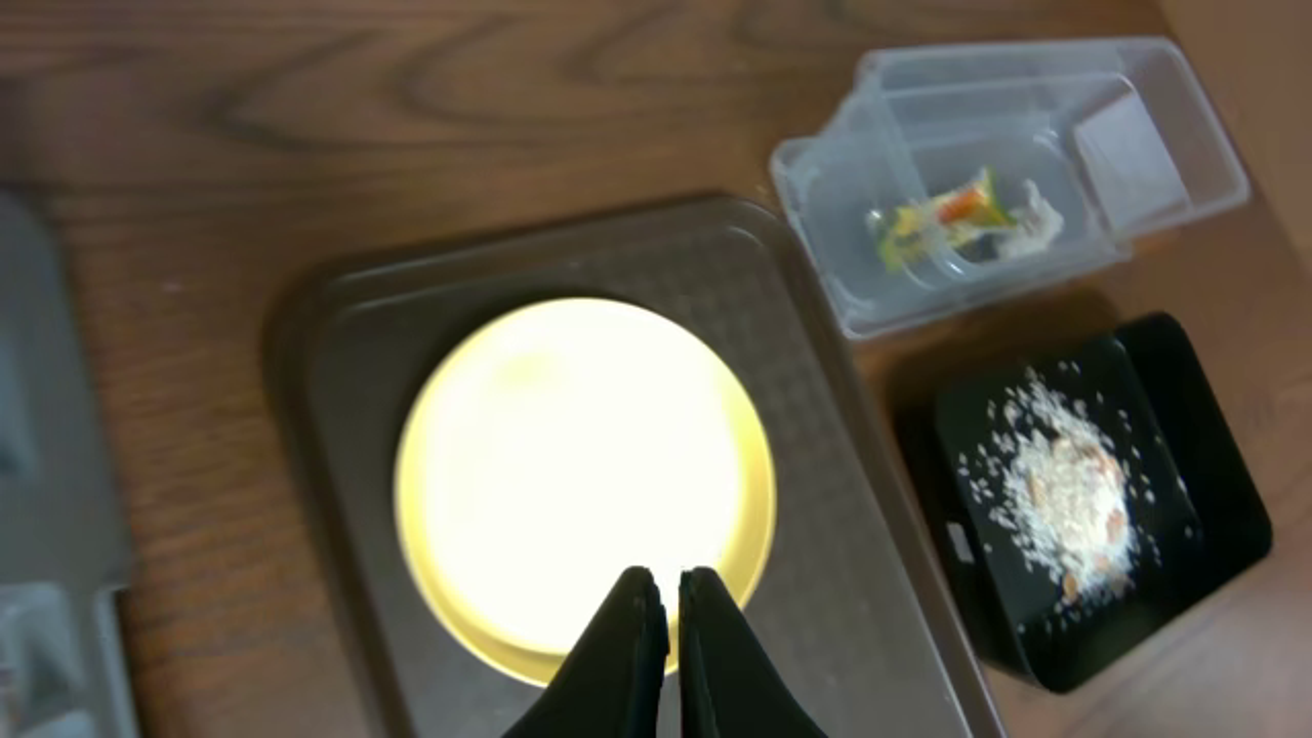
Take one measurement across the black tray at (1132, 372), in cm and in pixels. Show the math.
Real size ≈ 18.8 cm
Edge pixels: (1033, 362), (1144, 638)
Size in pixels = √((1144 - 1033)² + (638 - 362)²) = 297 px
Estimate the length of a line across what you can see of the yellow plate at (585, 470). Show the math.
Real size ≈ 18.9 cm
Edge pixels: (401, 537), (761, 424)
Size in pixels = √((761 - 401)² + (537 - 424)²) = 377 px
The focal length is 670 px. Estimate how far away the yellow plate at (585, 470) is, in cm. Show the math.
Depth = focal length × real size / size in pixels = 670 × 18.9 / 377 = 33.6 cm
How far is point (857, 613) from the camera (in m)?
0.376
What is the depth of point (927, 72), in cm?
38.5
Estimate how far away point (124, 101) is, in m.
0.307
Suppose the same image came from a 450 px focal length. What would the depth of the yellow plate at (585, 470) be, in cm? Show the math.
Depth = focal length × real size / size in pixels = 450 × 18.9 / 377 = 22.6 cm
